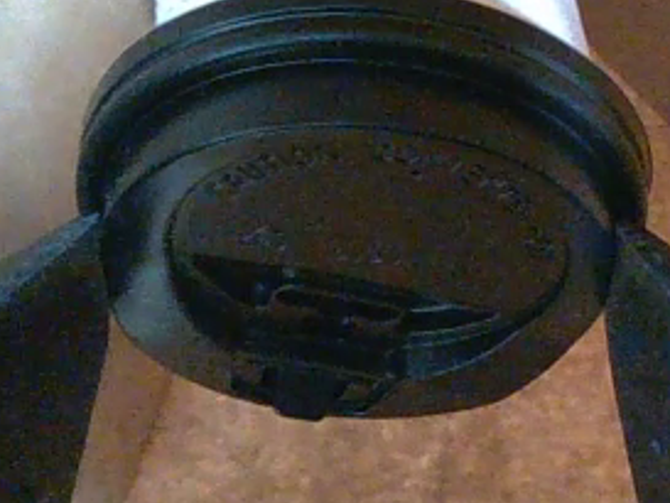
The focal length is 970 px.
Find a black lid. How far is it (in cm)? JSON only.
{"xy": [359, 187], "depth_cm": 12.5}
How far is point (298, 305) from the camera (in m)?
0.143
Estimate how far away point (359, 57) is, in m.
0.123
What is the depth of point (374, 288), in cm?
14.0
